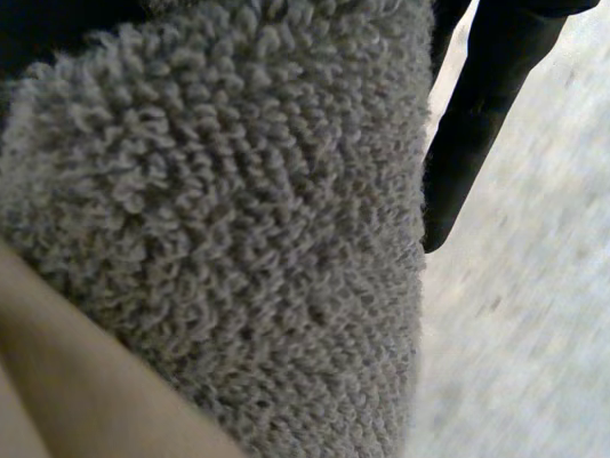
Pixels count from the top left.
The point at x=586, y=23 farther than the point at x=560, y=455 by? 15.1 cm farther.
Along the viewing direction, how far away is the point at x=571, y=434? It's 45.4 cm away.
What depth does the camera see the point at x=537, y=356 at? 47.7 cm from the camera.
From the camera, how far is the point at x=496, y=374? Its depth is about 47.2 cm.
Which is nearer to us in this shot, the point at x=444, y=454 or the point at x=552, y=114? Should be the point at x=444, y=454.
